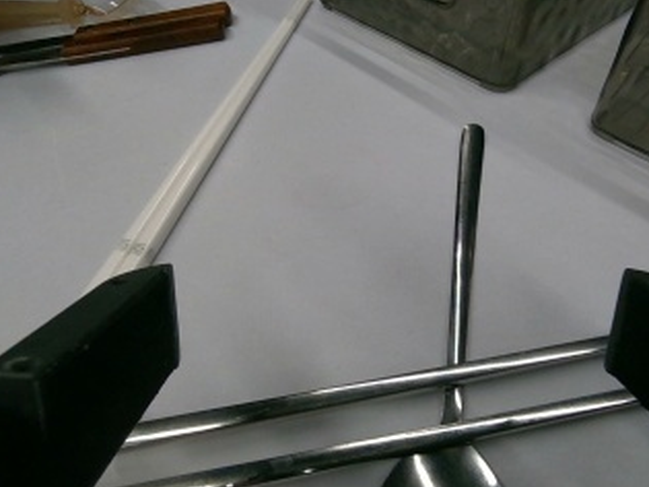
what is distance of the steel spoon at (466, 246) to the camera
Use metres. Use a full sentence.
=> The range from the camera to the steel spoon at (466, 246) is 0.160 m.
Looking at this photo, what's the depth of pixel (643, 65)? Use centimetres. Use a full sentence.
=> Pixel (643, 65) sits 16.1 cm from the camera.
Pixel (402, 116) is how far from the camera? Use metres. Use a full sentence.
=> Relative to the camera, pixel (402, 116) sits at a depth of 0.211 m.
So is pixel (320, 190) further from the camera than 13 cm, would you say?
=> yes
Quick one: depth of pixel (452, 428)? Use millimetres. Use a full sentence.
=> Seen from the camera, pixel (452, 428) lies at a depth of 123 mm.
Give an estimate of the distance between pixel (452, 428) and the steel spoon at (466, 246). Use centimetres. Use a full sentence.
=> The steel spoon at (466, 246) lies at a distance from pixel (452, 428) of about 6.4 cm.
